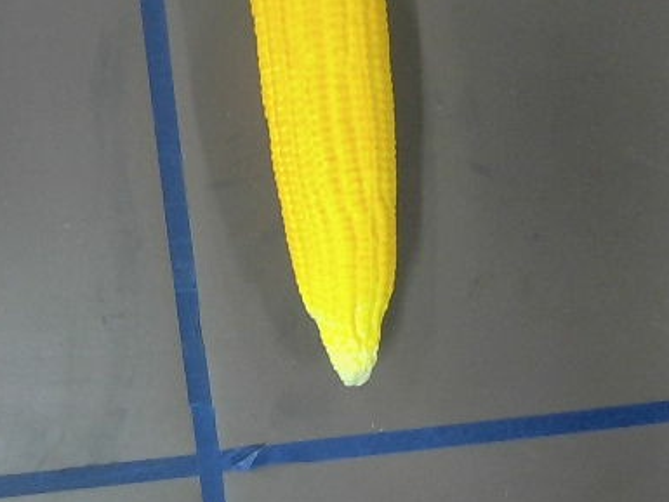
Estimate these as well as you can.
the spot at pixel <44, 370> to the spot at pixel <44, 51> straight line (inches): 5.3
depth at the spot at pixel <44, 370> (inches): 13.4
point-to-point distance the spot at pixel <588, 452>–the spot at pixel <395, 318> (inches): 4.1
